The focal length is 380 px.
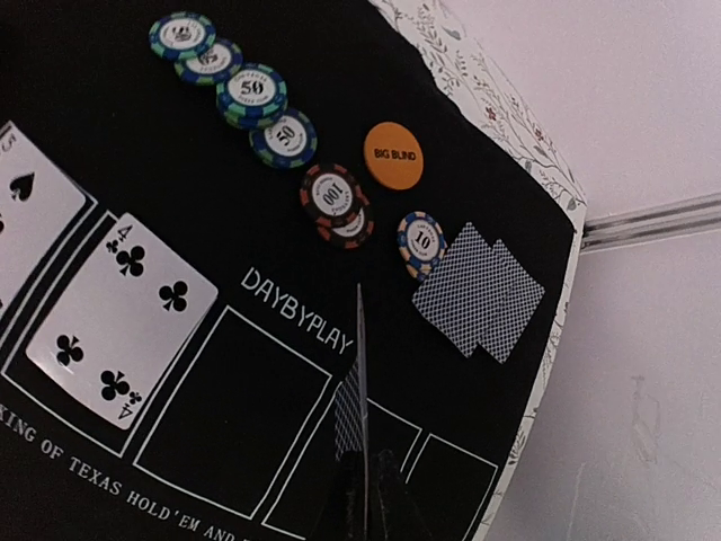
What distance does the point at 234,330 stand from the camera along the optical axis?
0.603ft

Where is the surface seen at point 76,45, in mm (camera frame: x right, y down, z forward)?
(-156, -121, 143)

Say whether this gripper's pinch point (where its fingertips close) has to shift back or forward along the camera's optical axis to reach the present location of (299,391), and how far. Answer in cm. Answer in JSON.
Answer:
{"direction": "forward", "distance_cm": 10.4}

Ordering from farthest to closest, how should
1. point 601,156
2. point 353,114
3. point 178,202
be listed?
point 601,156, point 353,114, point 178,202

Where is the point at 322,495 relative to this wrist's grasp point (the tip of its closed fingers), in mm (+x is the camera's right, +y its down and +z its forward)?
(-24, 77, 100)

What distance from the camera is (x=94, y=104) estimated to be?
15.1 cm

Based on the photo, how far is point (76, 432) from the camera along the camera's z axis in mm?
132

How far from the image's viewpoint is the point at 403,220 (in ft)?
0.810

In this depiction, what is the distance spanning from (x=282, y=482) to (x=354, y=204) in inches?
6.46

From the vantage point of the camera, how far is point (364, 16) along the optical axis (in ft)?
0.828

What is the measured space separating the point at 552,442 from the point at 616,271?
0.231m

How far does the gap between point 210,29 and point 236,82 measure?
0.043 m

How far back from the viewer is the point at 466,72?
326 millimetres

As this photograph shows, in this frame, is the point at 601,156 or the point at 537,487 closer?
the point at 537,487

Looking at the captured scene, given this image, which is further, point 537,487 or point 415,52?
point 537,487

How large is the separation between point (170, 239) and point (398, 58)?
214mm

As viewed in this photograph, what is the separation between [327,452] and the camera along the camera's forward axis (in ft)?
0.655

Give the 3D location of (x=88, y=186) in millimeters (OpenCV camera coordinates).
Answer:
(-131, -39, 149)

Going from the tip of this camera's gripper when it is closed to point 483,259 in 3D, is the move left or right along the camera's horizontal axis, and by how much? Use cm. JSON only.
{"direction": "right", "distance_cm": 9.0}

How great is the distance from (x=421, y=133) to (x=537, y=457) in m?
0.347

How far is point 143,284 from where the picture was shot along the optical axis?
0.159 m

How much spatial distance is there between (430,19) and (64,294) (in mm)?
363

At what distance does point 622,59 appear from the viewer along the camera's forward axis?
0.281 meters

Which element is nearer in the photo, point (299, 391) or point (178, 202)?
point (178, 202)

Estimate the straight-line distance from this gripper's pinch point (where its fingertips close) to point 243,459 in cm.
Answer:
11.2

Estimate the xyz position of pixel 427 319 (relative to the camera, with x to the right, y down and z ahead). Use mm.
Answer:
(43, 33, 249)

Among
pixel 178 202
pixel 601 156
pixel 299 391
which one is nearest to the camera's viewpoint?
pixel 178 202
